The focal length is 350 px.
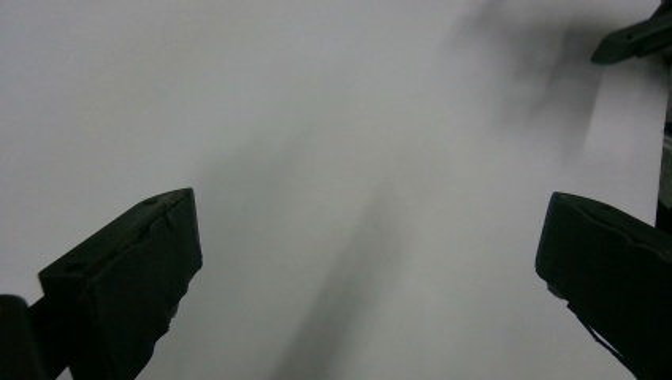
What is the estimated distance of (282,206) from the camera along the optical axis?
0.684ft

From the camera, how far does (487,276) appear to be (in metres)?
0.205

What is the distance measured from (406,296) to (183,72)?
0.211m

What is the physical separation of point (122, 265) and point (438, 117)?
0.231m

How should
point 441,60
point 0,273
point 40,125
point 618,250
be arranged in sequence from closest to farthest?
point 618,250
point 0,273
point 40,125
point 441,60

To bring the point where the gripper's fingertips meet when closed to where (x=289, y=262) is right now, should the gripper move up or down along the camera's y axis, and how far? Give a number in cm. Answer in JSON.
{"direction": "down", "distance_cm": 3.3}

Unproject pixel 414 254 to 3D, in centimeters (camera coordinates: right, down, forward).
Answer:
(4.7, 3.8, 20.6)

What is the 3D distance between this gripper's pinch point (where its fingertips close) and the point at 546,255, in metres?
0.052

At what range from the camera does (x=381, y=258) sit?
0.664 feet

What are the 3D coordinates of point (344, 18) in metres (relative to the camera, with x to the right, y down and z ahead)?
(0.007, -0.143, 0.284)

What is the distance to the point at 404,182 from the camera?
0.226m

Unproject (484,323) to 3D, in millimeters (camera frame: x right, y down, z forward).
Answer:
(84, 76, 193)

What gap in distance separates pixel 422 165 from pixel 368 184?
4.1 cm

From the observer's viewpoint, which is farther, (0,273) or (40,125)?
(40,125)

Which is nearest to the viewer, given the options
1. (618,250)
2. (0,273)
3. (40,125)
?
(618,250)

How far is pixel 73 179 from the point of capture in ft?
0.653

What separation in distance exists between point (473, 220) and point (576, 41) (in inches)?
8.63

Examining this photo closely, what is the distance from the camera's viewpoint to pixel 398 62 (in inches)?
10.64

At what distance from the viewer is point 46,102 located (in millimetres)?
218

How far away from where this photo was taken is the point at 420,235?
21.1 centimetres

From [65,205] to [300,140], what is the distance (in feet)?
0.461

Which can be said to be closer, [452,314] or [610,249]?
[610,249]

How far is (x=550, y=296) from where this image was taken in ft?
0.671

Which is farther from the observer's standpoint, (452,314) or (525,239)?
(525,239)

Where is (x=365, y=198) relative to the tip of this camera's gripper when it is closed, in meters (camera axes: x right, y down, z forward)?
(0.009, -0.002, 0.104)

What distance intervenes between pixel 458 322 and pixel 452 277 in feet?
0.081

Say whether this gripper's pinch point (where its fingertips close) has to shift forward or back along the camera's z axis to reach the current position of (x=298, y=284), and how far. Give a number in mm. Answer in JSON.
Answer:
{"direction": "forward", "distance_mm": 77}
